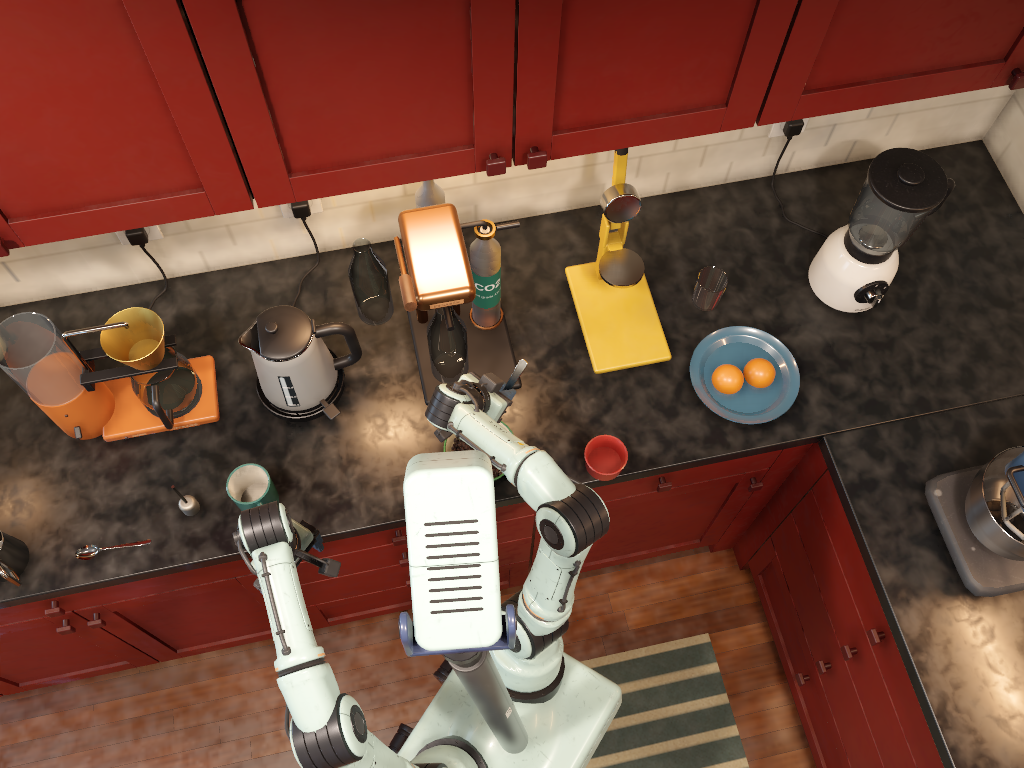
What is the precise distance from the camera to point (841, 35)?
1.405 metres

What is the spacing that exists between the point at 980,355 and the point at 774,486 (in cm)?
55.3

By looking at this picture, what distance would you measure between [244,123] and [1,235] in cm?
41.2

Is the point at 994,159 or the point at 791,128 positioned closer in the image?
the point at 791,128

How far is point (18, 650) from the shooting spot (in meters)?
2.197

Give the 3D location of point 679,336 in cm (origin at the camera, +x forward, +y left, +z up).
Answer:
(205.8, -36.1, 10.2)

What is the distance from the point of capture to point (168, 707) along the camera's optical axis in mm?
2579

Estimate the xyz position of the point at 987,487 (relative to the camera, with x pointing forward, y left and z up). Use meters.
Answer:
(1.840, -0.916, -0.199)

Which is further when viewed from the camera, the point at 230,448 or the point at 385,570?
the point at 385,570

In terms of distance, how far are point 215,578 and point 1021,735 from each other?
158.3 centimetres

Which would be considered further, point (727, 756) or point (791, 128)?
point (727, 756)

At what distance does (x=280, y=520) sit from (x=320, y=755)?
321 millimetres

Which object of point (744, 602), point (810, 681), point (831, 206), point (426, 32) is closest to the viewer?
point (426, 32)

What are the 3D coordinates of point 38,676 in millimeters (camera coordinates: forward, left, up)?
(2430, 1205, -744)

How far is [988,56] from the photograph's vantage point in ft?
4.997

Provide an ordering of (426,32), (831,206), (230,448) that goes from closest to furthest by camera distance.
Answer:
(426,32) < (230,448) < (831,206)

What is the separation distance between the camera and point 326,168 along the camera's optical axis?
1417 mm

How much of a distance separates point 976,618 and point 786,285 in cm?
78.1

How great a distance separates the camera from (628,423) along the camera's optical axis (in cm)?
196.5

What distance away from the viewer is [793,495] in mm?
2258

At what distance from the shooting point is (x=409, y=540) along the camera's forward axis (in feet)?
3.471

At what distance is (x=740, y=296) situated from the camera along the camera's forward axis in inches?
82.87

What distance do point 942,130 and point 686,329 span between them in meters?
0.816
